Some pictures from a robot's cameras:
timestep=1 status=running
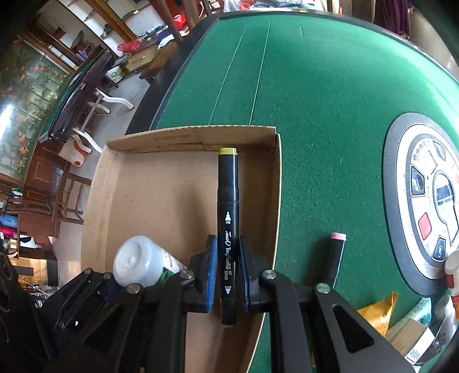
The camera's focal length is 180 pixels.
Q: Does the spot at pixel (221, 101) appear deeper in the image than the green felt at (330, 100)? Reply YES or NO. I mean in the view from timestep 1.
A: YES
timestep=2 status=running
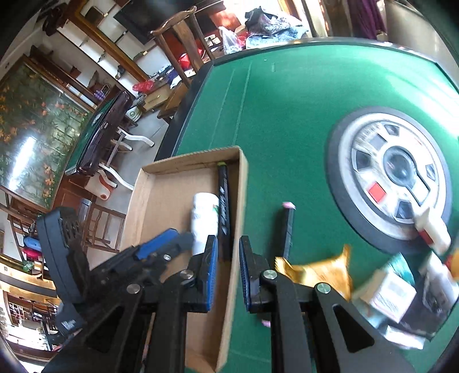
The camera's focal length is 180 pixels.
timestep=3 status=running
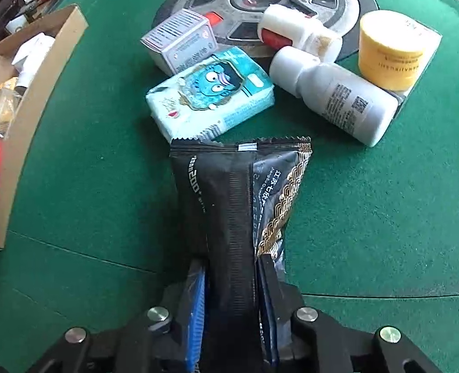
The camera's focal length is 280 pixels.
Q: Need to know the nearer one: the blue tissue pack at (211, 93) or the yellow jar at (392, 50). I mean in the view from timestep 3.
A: yellow jar
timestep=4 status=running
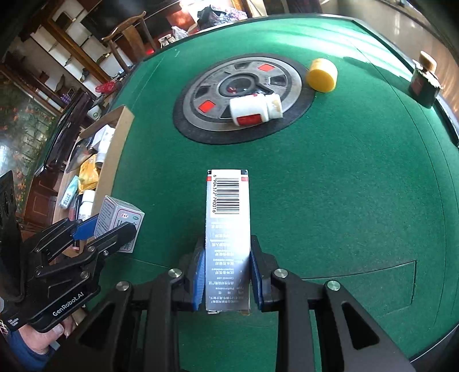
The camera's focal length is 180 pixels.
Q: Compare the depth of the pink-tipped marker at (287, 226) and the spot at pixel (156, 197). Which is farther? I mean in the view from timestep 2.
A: spot at pixel (156, 197)
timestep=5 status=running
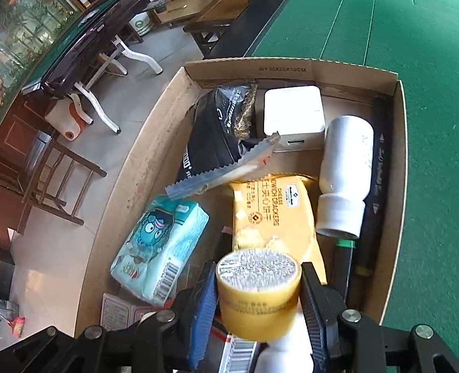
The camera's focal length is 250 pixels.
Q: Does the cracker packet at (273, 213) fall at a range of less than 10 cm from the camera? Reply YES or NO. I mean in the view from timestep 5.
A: NO
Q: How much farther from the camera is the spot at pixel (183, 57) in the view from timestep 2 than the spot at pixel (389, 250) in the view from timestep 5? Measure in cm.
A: 140.3
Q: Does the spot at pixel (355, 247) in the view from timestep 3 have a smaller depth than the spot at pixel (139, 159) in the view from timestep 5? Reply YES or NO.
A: YES
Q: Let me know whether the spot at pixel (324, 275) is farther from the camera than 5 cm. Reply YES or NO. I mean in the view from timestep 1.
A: YES
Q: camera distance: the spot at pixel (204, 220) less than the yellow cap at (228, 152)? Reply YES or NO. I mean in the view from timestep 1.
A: NO
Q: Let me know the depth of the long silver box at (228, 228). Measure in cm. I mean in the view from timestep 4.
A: 10.5
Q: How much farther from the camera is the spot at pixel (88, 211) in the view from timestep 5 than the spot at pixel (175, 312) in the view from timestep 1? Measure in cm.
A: 143.0
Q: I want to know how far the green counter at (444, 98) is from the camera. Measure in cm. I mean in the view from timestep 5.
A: 16.2
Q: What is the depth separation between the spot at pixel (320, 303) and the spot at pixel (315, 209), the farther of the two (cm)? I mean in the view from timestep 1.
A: 8.4
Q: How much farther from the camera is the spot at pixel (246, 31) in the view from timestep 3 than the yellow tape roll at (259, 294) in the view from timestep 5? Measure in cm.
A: 12.2
